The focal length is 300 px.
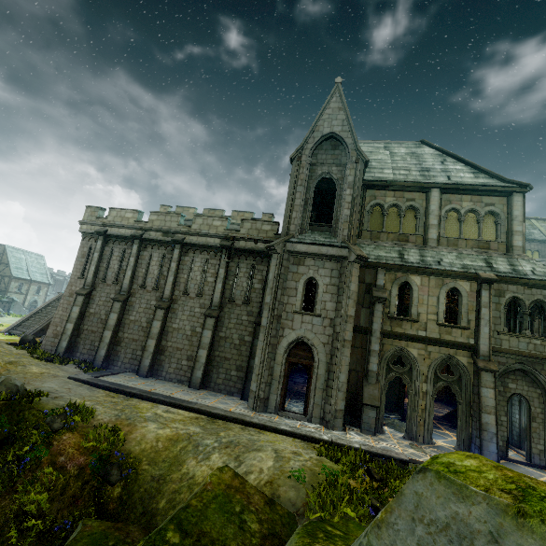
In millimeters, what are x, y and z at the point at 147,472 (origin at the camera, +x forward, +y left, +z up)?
(9369, 3972, -6262)

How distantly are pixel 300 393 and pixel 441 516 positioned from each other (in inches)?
751

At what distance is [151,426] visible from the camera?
1131 centimetres

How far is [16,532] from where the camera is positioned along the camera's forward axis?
7.58 m

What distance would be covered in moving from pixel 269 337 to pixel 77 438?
865 cm

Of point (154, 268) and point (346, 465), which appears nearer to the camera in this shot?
point (346, 465)

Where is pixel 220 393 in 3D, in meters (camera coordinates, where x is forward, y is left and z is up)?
(17.27, 3.05, -6.93)

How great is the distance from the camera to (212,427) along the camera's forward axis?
12.1 metres

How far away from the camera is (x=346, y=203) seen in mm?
16475

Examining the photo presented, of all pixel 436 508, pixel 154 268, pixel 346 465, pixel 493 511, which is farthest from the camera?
pixel 154 268

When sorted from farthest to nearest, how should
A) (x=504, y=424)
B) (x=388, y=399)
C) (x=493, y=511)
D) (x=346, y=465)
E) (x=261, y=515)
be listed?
(x=388, y=399)
(x=504, y=424)
(x=346, y=465)
(x=261, y=515)
(x=493, y=511)

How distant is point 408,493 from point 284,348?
1200 centimetres

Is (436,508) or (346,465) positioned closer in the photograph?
(436,508)

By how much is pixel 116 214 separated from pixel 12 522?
1820cm

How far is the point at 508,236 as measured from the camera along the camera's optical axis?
16.9 meters

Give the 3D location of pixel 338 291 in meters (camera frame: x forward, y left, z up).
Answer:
(15.64, -3.36, -0.96)

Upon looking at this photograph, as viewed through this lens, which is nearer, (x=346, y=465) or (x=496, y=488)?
(x=496, y=488)

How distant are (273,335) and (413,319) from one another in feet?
23.7

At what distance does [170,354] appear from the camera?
18.5m

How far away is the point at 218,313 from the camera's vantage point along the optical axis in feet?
60.0

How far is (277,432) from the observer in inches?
500

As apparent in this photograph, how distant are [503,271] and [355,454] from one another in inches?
461

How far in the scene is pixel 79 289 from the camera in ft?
66.8
